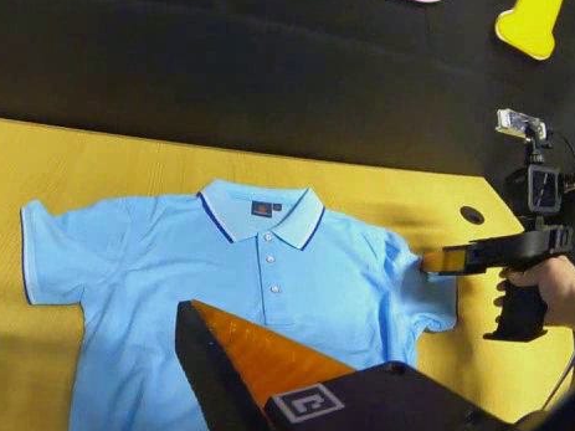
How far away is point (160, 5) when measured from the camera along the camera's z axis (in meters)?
0.389

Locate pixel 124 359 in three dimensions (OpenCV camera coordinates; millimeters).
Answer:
(-114, 136, 289)

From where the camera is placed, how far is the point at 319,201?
583 millimetres

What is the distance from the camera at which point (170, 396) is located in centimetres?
27.6

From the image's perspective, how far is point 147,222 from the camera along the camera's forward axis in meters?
0.468

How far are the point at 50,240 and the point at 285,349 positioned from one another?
34.0cm

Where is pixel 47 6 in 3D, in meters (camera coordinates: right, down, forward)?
(-0.263, -0.279, 0.347)

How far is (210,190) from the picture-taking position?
1.781 feet

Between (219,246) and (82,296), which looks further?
(219,246)

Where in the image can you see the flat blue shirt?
(210, 296)

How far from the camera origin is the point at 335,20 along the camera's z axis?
45.6 cm

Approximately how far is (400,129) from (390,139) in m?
0.026

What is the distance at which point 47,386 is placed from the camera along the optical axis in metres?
0.249

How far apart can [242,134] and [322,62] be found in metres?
0.173

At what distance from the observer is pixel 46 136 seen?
501 millimetres

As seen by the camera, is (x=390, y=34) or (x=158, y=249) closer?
(x=158, y=249)

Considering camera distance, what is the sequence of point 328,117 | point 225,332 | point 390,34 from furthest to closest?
point 328,117 > point 390,34 > point 225,332

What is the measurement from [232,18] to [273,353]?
43.3 centimetres
